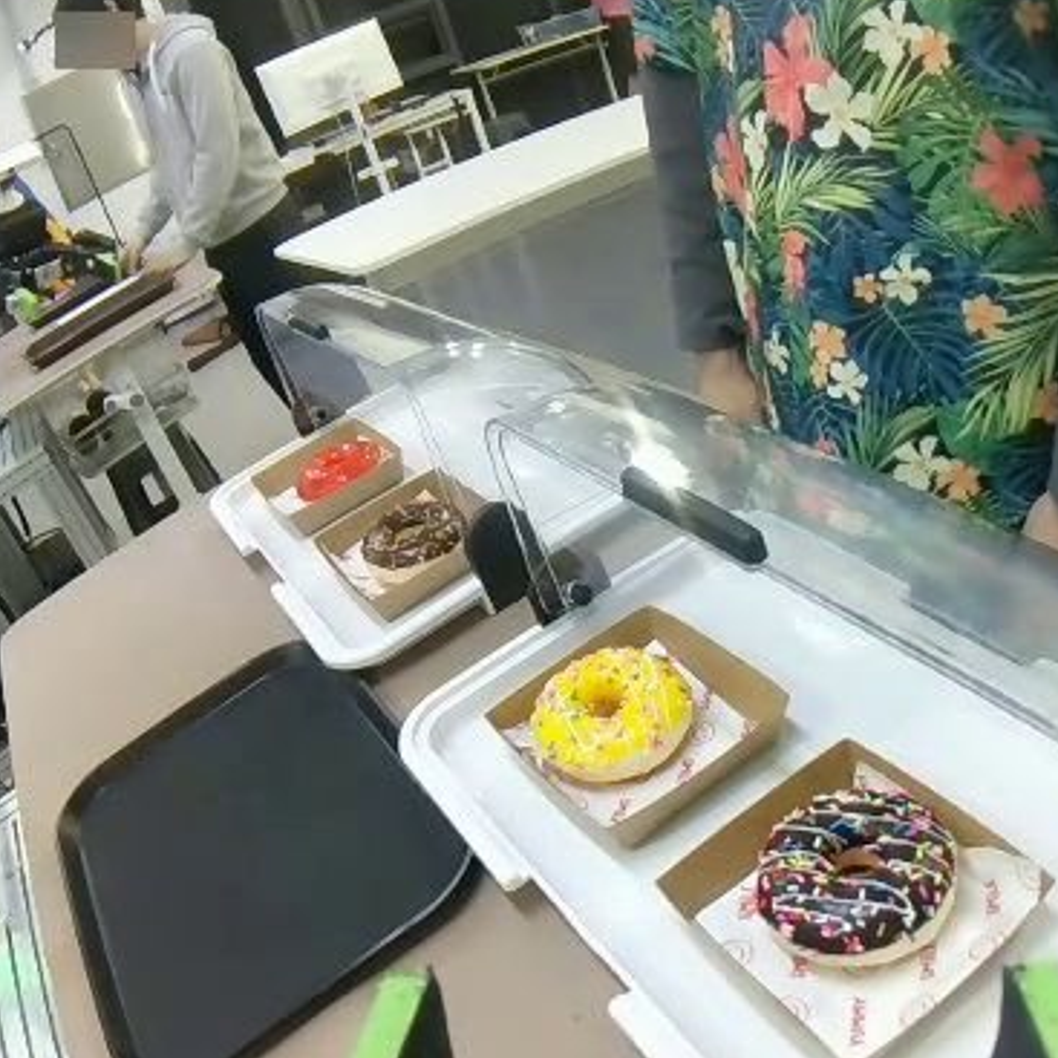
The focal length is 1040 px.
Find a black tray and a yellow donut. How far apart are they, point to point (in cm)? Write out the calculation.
Black tray: pixel (255, 851), depth ≈ 64.0 cm
Yellow donut: pixel (612, 719), depth ≈ 59.8 cm
Offset in the image plane ≈ 25.7 cm
Depth offset = 64.0 - 59.8 = 4.2 cm
Total distance = sqrt(offset in the image plane^2 + depth offset^2) = sqrt(25.7^2 + 4.2^2) = 26.0 cm
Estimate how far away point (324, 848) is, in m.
0.62
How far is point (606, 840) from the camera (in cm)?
56.7
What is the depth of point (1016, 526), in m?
0.70
